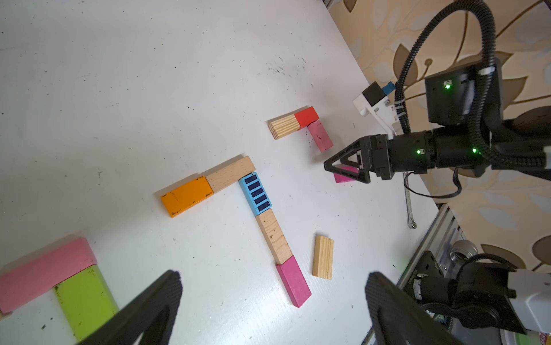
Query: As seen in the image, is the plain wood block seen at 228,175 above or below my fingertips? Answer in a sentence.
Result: In the image, the plain wood block seen at 228,175 is above the fingertips.
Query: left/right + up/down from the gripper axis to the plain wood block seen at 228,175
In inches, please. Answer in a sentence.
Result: Aligning the claw with the plain wood block seen at 228,175 in the gripper's own frame takes 2.7 in left and 1.7 in down.
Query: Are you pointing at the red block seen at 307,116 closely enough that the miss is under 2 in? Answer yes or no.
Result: No
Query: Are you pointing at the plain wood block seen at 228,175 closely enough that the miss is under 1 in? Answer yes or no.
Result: No
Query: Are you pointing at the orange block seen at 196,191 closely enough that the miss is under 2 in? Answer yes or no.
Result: No
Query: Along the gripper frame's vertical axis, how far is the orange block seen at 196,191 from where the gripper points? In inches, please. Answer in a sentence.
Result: The TCP, moving up or down in the gripper's own frame to center on the orange block seen at 196,191, needs to go 1.9 in down.
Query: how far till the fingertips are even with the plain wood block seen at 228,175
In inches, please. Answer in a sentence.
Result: Depth-wise, along the approach, the plain wood block seen at 228,175 lies in front of the fingers by 7.3 in.
